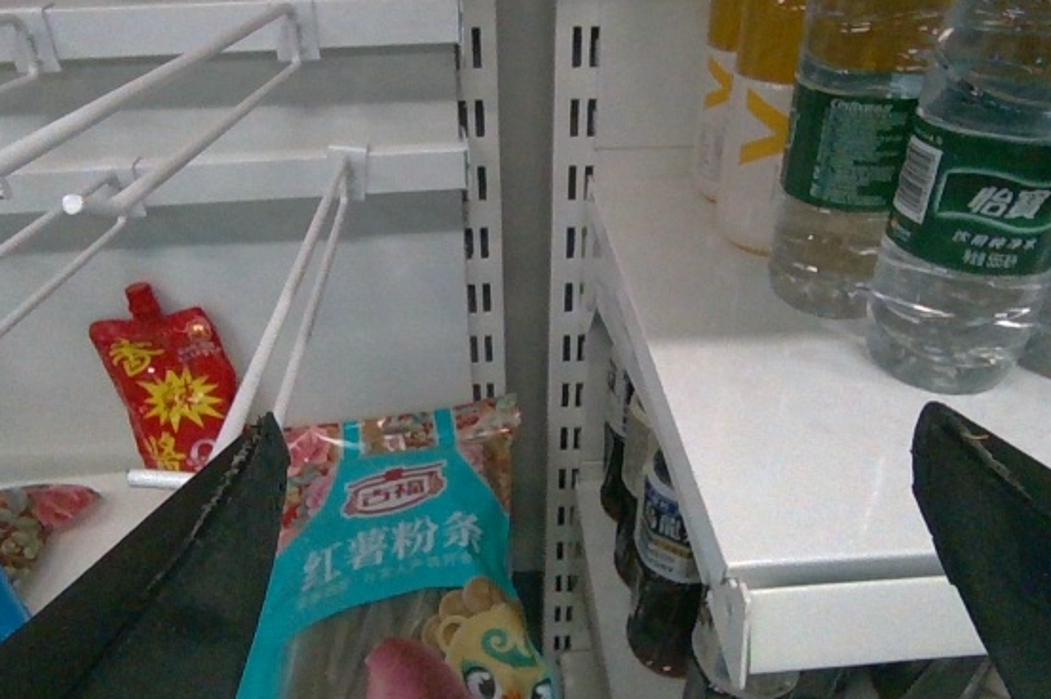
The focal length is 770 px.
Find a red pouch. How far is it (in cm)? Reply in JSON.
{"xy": [170, 367], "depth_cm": 57.9}
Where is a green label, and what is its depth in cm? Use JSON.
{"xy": [848, 141], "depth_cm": 34.0}
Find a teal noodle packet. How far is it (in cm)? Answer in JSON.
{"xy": [392, 620], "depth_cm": 46.0}
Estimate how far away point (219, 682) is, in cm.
8.1
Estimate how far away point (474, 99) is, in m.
0.528
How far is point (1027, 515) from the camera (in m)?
0.080
